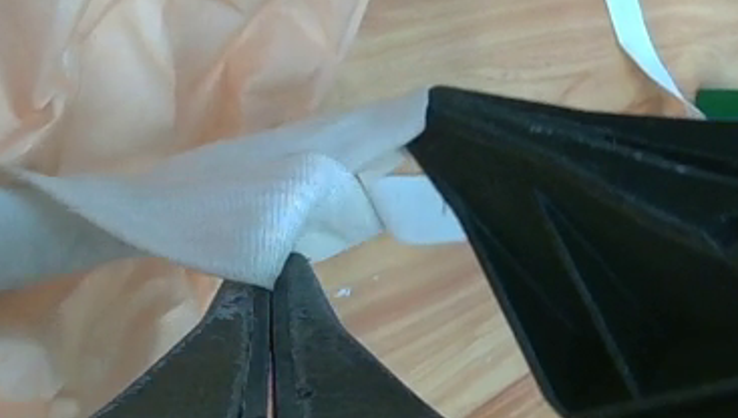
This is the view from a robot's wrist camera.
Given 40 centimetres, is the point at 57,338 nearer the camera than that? yes
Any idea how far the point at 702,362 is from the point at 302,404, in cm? It's about 11 centimetres.
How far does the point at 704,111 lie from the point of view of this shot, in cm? Around 47 centimetres.
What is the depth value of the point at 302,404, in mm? That's 85 millimetres.
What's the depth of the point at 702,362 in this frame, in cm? The point at 702,362 sits about 17 centimetres away.
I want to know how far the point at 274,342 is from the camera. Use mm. I'd say 103 millimetres.
